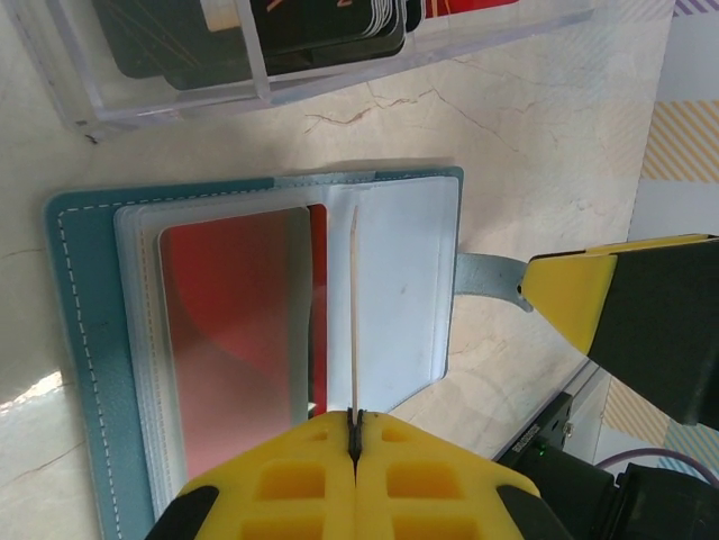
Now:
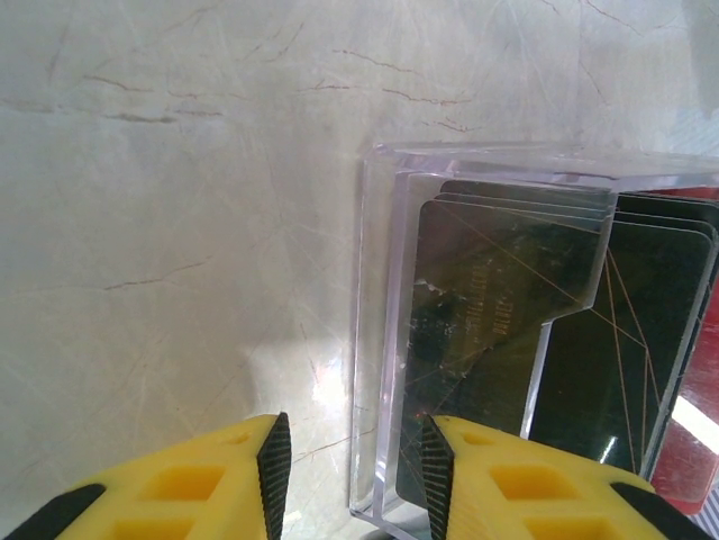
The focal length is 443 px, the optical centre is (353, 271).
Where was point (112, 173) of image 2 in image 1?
out of view
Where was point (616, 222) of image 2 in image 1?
moved
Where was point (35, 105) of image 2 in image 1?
out of view
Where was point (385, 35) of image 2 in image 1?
out of view
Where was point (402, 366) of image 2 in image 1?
out of view
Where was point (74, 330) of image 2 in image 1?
out of view
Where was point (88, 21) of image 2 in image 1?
out of view
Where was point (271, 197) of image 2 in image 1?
out of view
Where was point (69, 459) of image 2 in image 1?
out of view
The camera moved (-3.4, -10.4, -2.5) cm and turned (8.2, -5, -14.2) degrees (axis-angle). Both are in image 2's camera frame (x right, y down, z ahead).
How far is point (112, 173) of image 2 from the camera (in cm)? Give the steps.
Same point in image 1: out of view, so can't triangulate
Depth ≈ 6.9 cm
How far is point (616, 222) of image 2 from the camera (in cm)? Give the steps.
Same point in image 1: it moved, so can't triangulate
Depth ≈ 7.7 cm
